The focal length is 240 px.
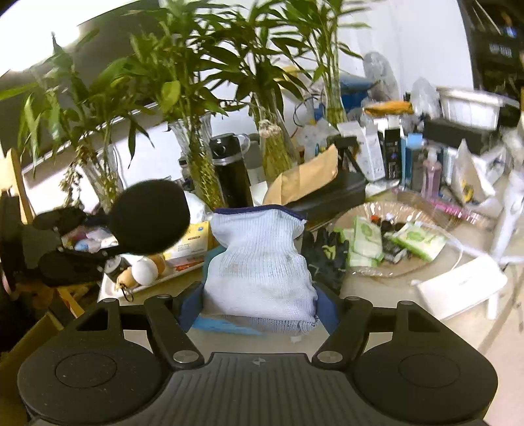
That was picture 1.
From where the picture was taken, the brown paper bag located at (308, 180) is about 51 cm away.
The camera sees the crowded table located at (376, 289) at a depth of 36 cm.
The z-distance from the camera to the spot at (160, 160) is 105 cm.
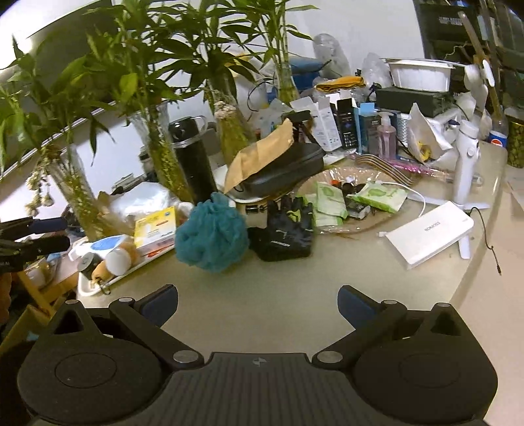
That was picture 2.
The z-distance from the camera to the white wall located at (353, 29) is 97 cm.
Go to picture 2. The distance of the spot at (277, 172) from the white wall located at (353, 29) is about 120 cm.
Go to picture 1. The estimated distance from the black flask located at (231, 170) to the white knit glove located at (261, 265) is 38 cm.
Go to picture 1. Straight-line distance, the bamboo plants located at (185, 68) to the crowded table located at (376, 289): 58 cm.
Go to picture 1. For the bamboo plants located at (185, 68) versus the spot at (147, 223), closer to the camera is the spot at (147, 223).
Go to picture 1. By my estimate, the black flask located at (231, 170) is 47 cm from the camera.
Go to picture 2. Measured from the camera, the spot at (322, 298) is 33 cm away.
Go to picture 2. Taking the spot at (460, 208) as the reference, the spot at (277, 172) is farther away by 19 cm.
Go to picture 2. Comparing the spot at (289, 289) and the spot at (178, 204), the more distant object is the spot at (178, 204).
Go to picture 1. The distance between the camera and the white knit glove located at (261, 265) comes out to 12 cm.
